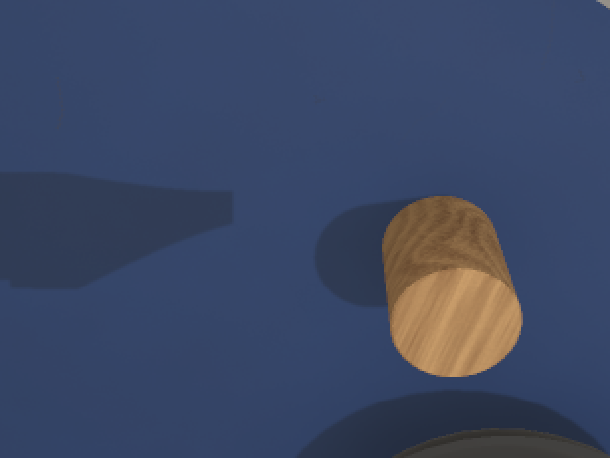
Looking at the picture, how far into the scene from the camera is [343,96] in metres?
0.228

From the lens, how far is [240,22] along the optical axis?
0.720ft

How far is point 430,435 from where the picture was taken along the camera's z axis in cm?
27.9

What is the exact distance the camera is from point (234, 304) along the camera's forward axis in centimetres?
25.8

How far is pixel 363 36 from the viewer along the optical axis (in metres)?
0.220

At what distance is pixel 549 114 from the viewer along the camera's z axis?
229 millimetres

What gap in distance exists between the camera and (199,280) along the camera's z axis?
10.04 inches

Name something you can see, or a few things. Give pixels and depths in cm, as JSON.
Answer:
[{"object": "cylinder", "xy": [448, 288], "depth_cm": 21.2}]

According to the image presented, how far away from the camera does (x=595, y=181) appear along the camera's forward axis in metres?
0.238

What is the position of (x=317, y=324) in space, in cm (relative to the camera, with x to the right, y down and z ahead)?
(0.4, 2.6, 26.1)
